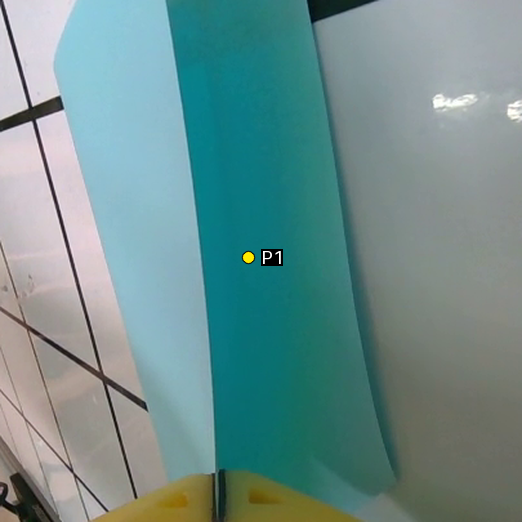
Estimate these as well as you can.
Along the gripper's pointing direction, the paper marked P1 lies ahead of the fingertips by 0.5 in.
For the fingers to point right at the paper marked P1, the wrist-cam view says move up.
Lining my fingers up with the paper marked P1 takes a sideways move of 0.2 in right.
